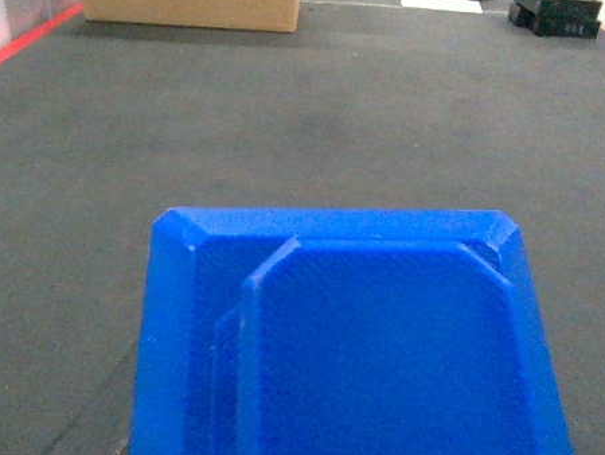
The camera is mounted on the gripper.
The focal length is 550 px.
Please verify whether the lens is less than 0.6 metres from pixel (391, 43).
No
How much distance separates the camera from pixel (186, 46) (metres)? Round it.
1.02 metres
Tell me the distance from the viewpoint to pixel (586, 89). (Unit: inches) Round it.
37 inches
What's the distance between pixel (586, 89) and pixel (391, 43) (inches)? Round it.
15 inches
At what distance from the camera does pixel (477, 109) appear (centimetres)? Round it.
83 centimetres
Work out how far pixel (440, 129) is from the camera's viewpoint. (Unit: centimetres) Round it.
76 centimetres
